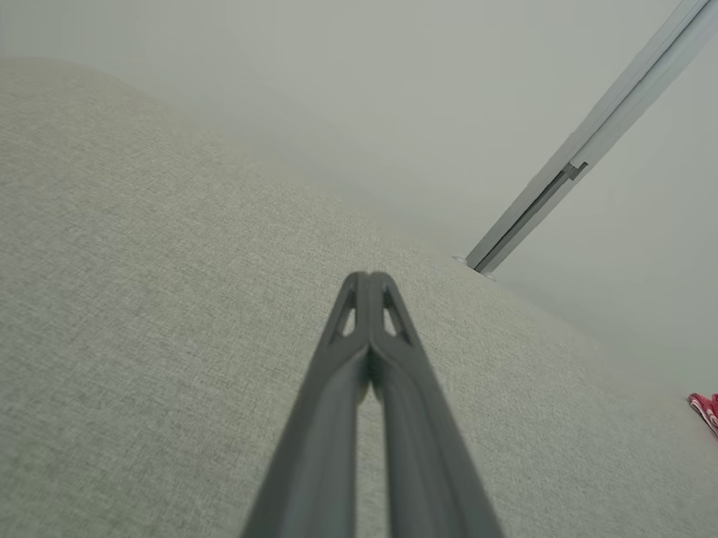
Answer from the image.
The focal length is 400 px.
**How much more distant than pixel (55, 375) is pixel (83, 143)?**
Pixel (83, 143) sits 0.123 m further back.

**Please tell me the depth of pixel (541, 73) as seen from the camera.**
Estimated at 0.593 m.

**Tell me how far into the scene pixel (683, 73) sits, measured from the camera.**
Roughly 0.555 m from the viewpoint.

**Please verify whether the lens is less than 1 m from pixel (380, 83).**
Yes

**What's the depth to pixel (390, 113)?**
Its depth is about 0.666 m.

**Estimate the real-world distance between pixel (380, 83) and pixel (83, 143).**
Around 0.473 m, point to point.

**Work out how far pixel (554, 70) is from the camera's viewpoint.**
Roughly 0.587 m.

